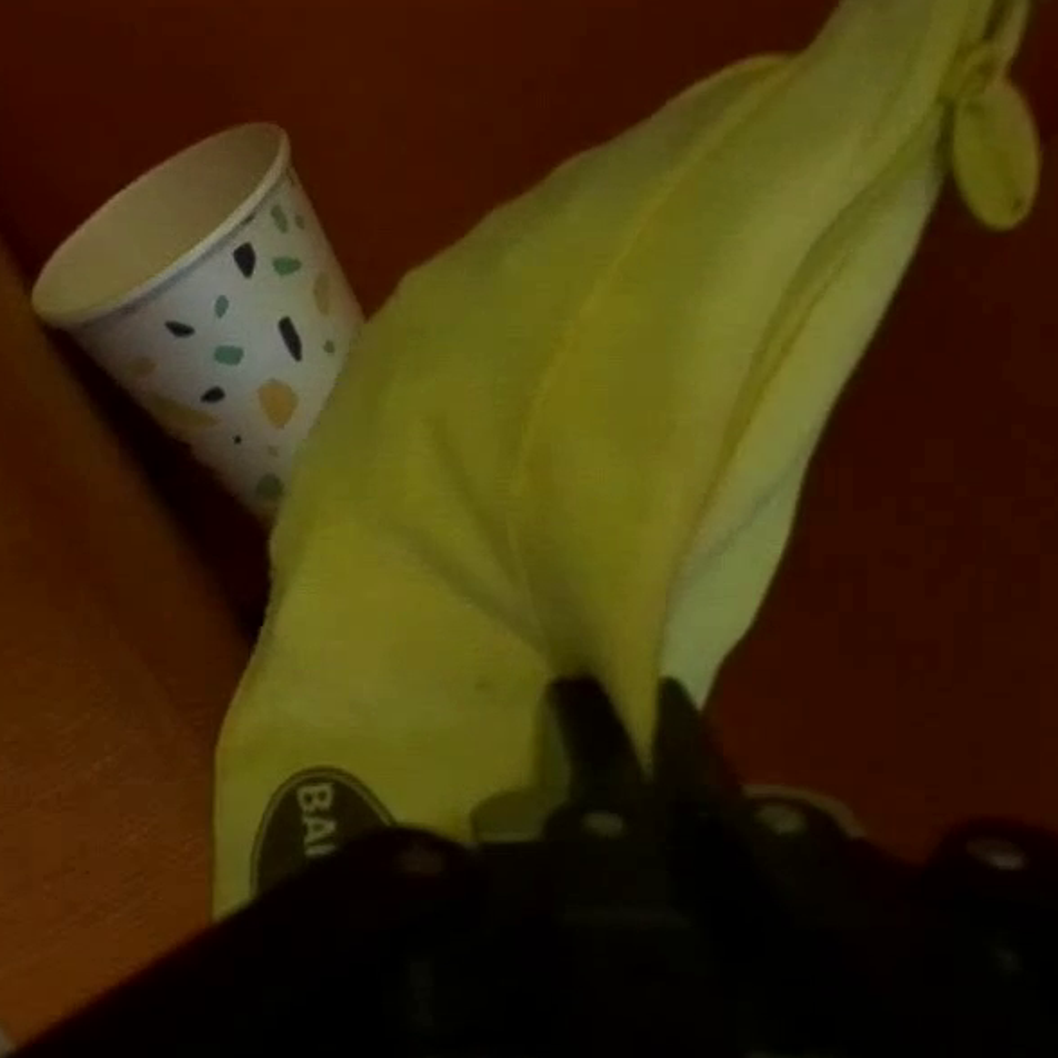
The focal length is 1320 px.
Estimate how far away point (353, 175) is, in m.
0.437
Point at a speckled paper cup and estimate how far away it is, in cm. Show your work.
Location: (189, 285)
Edge pixels: (143, 405), (315, 216)
Size in the image = √((315 - 143)² + (405 - 216)²) = 256 px
True size ≈ 7.3 cm
Distance from the camera = focal length · true size / size in the image = 1320 · 7.3 / 256 = 37.6 cm
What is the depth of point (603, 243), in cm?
16.0
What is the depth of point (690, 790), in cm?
14.0
